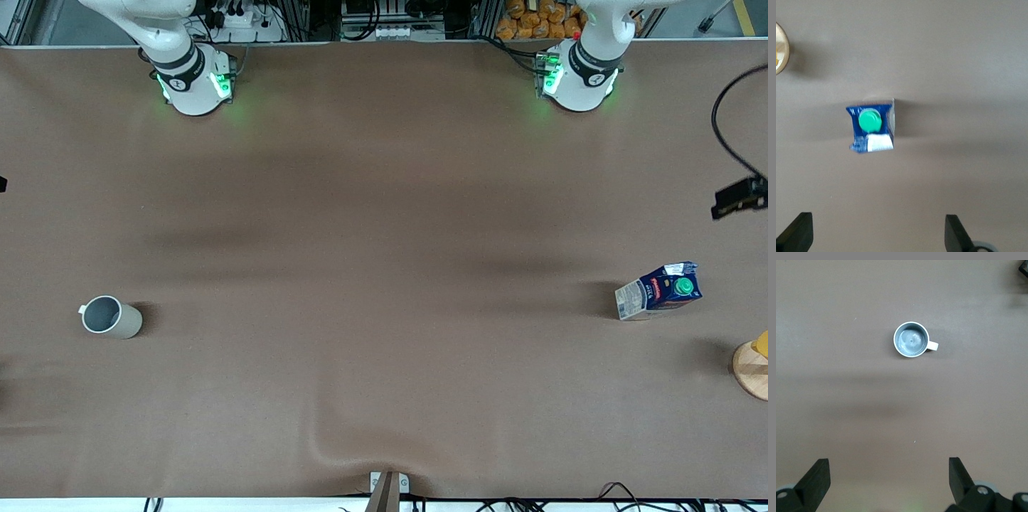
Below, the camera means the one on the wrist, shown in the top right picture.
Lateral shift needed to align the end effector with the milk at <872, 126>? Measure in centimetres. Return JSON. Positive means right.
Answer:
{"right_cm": -2.2}
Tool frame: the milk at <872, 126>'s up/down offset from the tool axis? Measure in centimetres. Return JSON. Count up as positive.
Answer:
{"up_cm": 7.0}
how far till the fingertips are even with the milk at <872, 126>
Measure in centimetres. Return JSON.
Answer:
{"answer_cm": 17.8}
